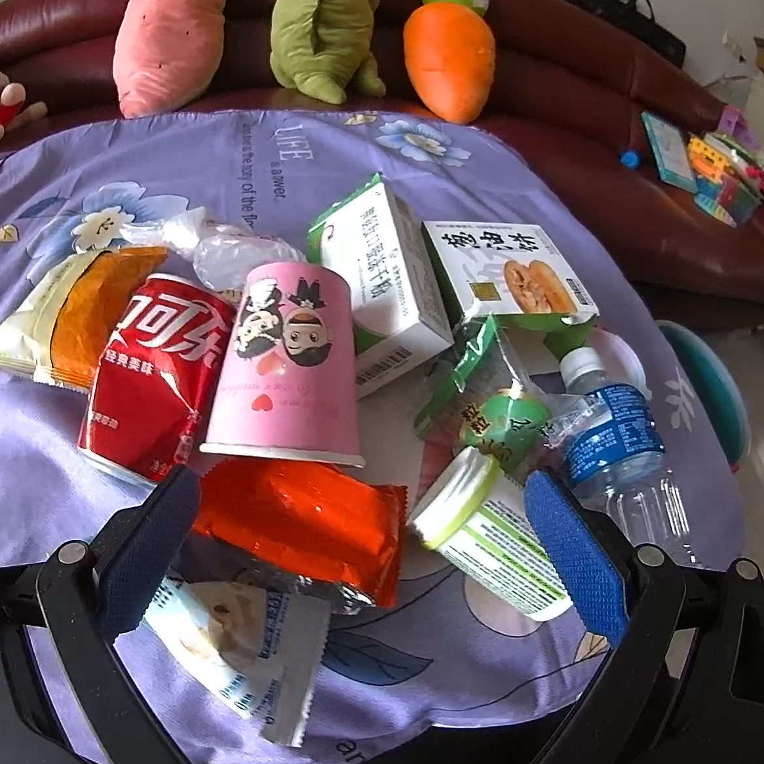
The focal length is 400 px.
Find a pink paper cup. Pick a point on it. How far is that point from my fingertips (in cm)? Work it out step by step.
Where the fingertips would meet: at (358, 464), depth ≈ 13.1 cm
Pink paper cup: at (287, 367), depth ≈ 15.7 cm
Forward = object depth - fingertip depth = 15.7 - 13.1 = 2.6 cm
Right of the fingertips ≈ -2.8 cm
Down from the fingertips ≈ -3.2 cm
Total distance = √(forward² + right² + down²) = √(2.6² + (-2.8)² + (-3.2)²) = 5.0 cm
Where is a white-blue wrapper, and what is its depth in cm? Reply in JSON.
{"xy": [234, 649], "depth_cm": 11.6}
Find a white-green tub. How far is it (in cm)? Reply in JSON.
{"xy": [493, 540], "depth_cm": 15.6}
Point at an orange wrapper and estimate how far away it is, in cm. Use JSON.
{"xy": [300, 524], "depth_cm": 16.1}
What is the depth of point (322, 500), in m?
0.165
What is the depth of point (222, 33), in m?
0.659
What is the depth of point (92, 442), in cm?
15.0
